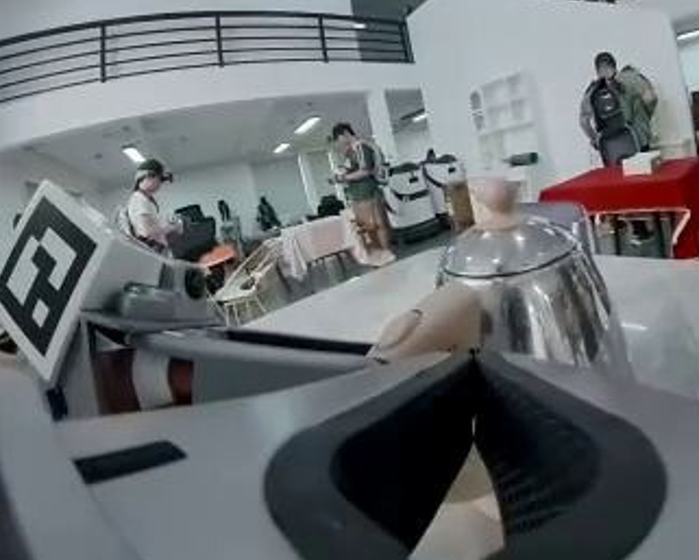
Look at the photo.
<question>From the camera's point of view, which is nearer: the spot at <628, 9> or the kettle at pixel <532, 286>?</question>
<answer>Of the spot at <628, 9> and the kettle at pixel <532, 286>, nearest the camera position is the kettle at pixel <532, 286>.</answer>
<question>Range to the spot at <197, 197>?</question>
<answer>The spot at <197, 197> appears at a camera distance of 6.41 m.</answer>
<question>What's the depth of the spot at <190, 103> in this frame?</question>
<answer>The scene depth at the spot at <190, 103> is 3.66 m.</answer>
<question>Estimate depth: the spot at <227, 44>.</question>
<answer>Seen from the camera, the spot at <227, 44> lies at a depth of 3.76 m.</answer>
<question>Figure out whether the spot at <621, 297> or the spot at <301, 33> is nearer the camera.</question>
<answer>Measured from the camera, the closer of the spot at <301, 33> and the spot at <621, 297> is the spot at <621, 297>.</answer>
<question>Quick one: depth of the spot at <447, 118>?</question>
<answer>In this image, the depth of the spot at <447, 118> is roughly 4.05 m.</answer>
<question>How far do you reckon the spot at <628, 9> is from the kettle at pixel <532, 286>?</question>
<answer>As the crow flies, the spot at <628, 9> to the kettle at pixel <532, 286> is 3.73 m.</answer>
